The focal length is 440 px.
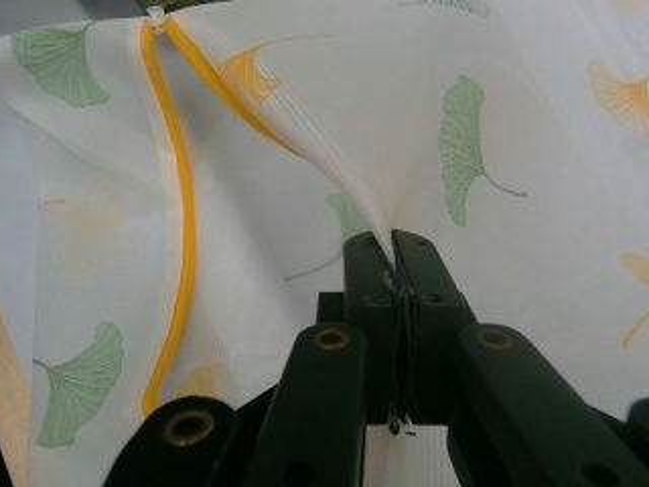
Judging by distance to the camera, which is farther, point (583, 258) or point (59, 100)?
point (59, 100)

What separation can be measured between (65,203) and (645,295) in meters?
0.297

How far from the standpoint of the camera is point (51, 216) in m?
0.246

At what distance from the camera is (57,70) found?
0.739ft

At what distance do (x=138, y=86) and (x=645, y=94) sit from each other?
270mm

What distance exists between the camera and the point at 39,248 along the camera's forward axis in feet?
0.790

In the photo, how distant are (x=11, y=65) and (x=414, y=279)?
0.230m

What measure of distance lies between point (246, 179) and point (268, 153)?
1.9 centimetres

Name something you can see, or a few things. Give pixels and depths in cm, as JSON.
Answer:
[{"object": "bag", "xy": [550, 122], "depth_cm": 22.9}]

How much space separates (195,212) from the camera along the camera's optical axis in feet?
0.768

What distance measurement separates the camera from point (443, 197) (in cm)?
22.1

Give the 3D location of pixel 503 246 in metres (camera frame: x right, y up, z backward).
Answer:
(0.087, -0.001, -0.209)

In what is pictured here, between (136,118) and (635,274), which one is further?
(136,118)

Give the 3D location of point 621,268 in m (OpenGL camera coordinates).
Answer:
(0.140, -0.012, -0.199)

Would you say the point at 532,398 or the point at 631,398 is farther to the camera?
the point at 631,398

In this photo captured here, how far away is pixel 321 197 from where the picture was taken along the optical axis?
0.752ft

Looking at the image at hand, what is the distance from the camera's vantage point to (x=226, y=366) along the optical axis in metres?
0.204

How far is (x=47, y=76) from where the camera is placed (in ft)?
0.738
